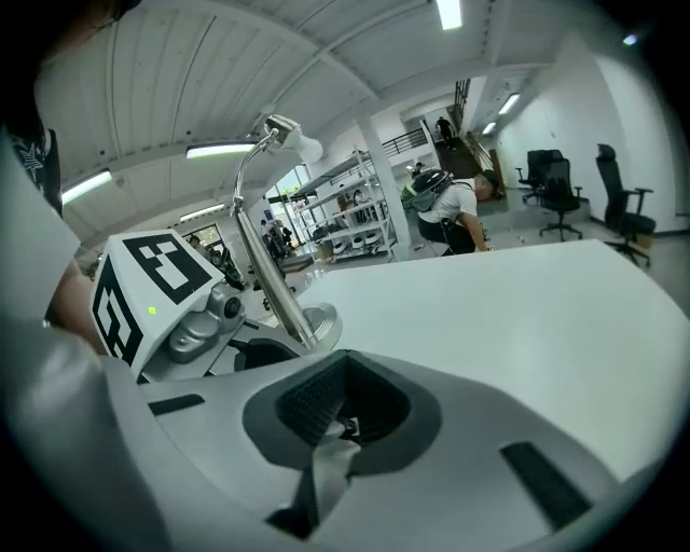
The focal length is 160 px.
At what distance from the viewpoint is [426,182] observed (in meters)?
1.14

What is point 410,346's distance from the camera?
18.9 centimetres

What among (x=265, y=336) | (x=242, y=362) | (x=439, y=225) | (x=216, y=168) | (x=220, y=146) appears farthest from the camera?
(x=216, y=168)

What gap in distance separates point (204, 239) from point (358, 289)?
681.4 centimetres

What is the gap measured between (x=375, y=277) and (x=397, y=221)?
296.4 centimetres

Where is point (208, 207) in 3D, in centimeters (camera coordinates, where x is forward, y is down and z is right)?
(382.4, -195.7, -419.2)

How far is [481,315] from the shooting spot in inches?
7.09

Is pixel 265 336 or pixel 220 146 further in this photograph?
pixel 220 146

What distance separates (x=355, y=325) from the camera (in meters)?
0.27

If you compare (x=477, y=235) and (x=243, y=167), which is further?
(x=477, y=235)

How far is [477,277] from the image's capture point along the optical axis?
252mm

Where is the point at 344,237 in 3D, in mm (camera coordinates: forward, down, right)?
(3878, -840, -78)

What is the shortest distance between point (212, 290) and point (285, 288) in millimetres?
138

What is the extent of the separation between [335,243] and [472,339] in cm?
379.5

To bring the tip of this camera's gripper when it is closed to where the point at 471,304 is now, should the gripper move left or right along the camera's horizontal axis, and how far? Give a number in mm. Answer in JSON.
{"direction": "right", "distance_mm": 192}

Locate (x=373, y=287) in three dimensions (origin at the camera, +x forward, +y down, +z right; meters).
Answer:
(0.376, 0.035, 0.061)

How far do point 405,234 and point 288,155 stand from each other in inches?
133.06

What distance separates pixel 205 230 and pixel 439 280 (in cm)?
708.0

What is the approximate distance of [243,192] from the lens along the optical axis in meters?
4.14

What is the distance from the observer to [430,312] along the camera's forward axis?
0.756 ft

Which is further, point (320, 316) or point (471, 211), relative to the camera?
point (471, 211)

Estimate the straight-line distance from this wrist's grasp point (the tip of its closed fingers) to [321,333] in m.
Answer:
0.13

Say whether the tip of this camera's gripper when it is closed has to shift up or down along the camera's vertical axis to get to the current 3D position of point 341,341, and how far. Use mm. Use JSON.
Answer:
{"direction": "down", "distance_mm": 56}

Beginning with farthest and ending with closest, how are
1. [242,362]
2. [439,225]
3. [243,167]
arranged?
[439,225] → [243,167] → [242,362]

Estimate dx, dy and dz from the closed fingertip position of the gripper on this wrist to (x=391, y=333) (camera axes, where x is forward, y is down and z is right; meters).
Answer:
(0.116, 0.036, 0.071)

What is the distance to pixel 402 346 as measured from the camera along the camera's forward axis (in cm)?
19.4

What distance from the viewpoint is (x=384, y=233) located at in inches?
111.16
